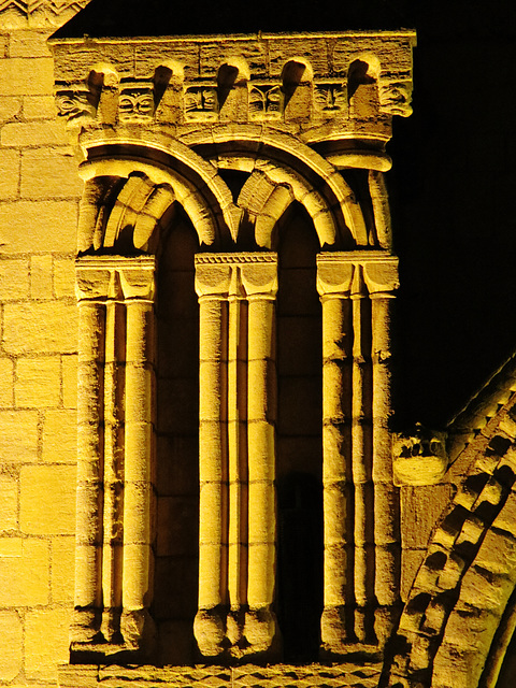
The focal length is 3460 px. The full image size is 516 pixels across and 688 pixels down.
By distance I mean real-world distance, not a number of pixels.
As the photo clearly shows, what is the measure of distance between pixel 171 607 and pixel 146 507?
0.58 meters

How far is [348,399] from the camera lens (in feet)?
54.4

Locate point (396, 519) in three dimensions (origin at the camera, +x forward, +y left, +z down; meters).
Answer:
(16.34, -0.65, 0.83)

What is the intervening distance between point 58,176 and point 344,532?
3.26m

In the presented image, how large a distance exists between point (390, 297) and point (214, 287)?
86cm

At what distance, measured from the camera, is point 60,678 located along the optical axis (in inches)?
634

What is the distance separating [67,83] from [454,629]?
3.39 m

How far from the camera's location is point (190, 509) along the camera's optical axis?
17.0m

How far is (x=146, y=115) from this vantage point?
17.2 metres

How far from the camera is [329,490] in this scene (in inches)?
643

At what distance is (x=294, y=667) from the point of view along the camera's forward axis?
52.5ft

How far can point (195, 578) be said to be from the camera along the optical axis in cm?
1692

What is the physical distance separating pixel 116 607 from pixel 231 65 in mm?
2810

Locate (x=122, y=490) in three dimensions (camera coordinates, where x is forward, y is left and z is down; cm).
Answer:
(1664, 65, 71)

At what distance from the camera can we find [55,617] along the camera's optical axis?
17375 millimetres

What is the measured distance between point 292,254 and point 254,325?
0.79 metres

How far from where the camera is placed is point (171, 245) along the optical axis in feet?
57.7

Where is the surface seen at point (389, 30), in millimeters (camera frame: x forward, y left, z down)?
(17016, -647, -1540)
